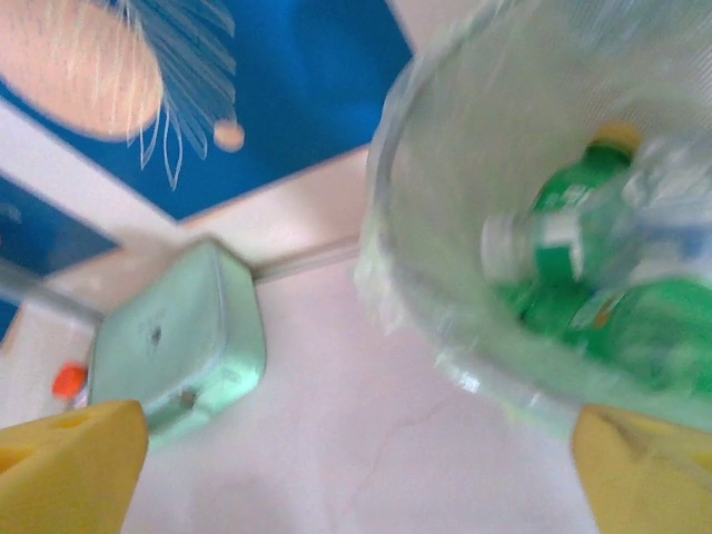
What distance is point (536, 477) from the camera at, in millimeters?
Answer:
about 367 millimeters
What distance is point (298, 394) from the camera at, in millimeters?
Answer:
about 538 millimeters
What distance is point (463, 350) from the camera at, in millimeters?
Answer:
about 151 millimeters
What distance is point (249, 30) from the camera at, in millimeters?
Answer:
about 389 millimeters
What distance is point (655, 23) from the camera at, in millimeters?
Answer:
about 226 millimeters
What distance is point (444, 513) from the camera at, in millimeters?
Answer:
about 390 millimeters
